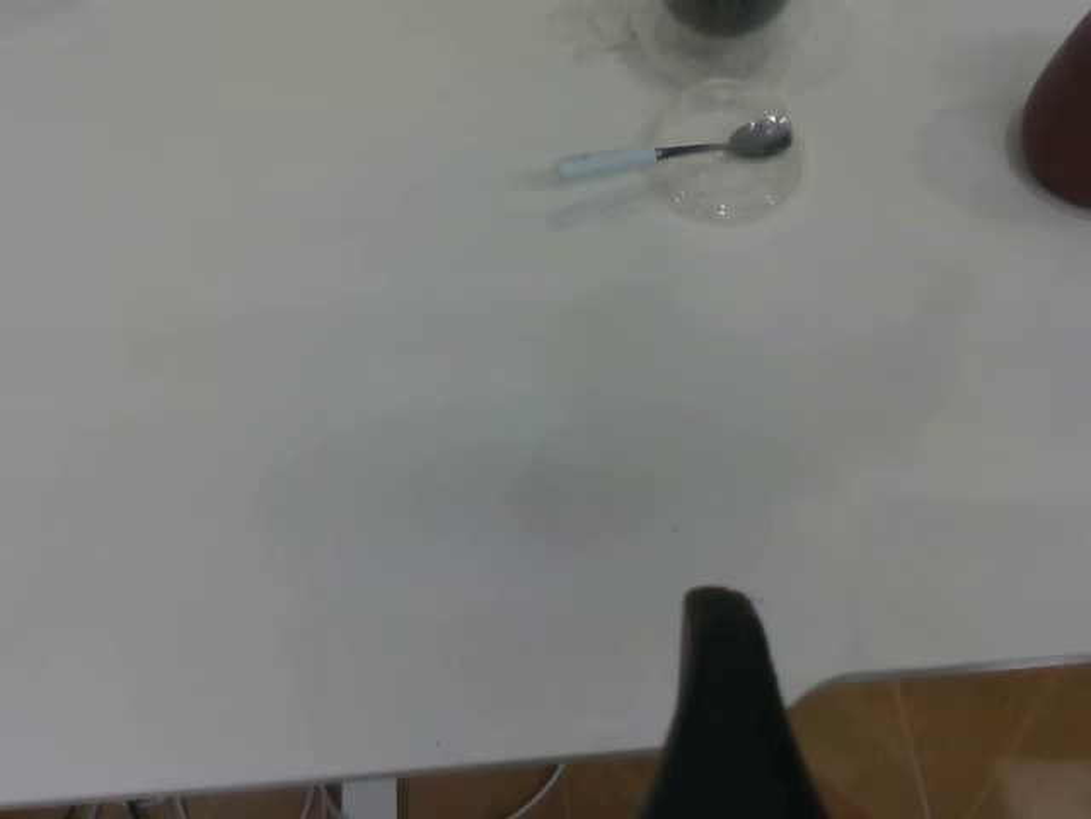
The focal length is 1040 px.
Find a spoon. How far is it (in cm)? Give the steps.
Position in the image: (762, 137)
Endpoints: (562, 178), (791, 132)
Size in the image = sqrt((791 - 562)**2 + (178 - 132)**2) = 234 px
Physical size ~ 12.8 cm
Distance from the camera = focal length * physical size / size in the image = 1040 * 12.8 / 234 = 56.9 cm
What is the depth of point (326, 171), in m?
0.575
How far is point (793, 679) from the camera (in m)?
0.456
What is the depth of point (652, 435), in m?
0.505
